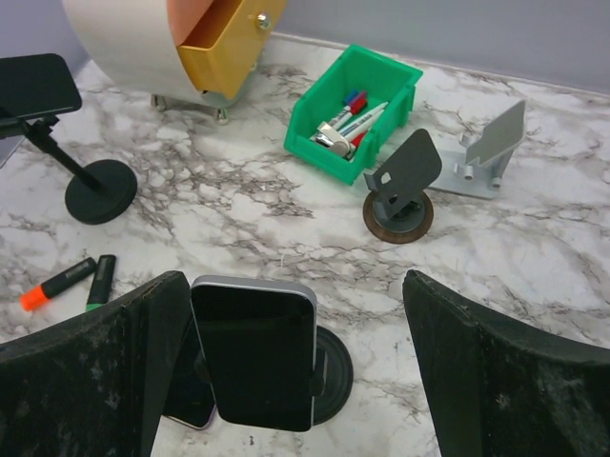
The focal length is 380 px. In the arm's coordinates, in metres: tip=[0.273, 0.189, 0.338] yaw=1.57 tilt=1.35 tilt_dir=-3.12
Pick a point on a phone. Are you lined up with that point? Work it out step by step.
Phone: pixel (254, 323)
Going straight down, the gripper lands at: (308, 315)
Error right in the picture ≈ -0.031 m
Error up in the picture ≈ 0.000 m
Picture right, in the arm's axes = (cos(yaw), sin(yaw)) = (cos(1.57), sin(1.57)) = (0.001, 1.000)
Picture up, in the arm's axes = (-sin(yaw), cos(yaw)) = (-1.000, 0.001)
Move = error right × picture right + error up × picture up = -0.031 × (0.001, 1.000) + 0.000 × (-1.000, 0.001) = (0.000, -0.031) m
Target = tip + move = (0.273, 0.189) + (0.000, -0.031) = (0.273, 0.158) m
Distance to move = √(0.000² + (-0.031)²) = 0.031 m
Lined up (within 0.02 m)? 0.031 ≥ 0.02, so no
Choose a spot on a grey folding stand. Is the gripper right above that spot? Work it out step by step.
Grey folding stand: pixel (473, 173)
Going straight down, the gripper lands at: (308, 315)
Error right in the picture ≈ 0.204 m
Error up in the picture ≈ 0.255 m
Picture right, in the arm's axes = (cos(yaw), sin(yaw)) = (cos(1.57), sin(1.57)) = (0.001, 1.000)
Picture up, in the arm's axes = (-sin(yaw), cos(yaw)) = (-1.000, 0.001)
Move = error right × picture right + error up × picture up = 0.204 × (0.001, 1.000) + 0.255 × (-1.000, 0.001) = (-0.255, 0.204) m
Target = tip + move = (0.273, 0.189) + (-0.255, 0.204) = (0.018, 0.393) m
Distance to move = √((-0.255)² + 0.204²) = 0.327 m
Lined up (within 0.02 m)? 0.327 ≥ 0.02, so no
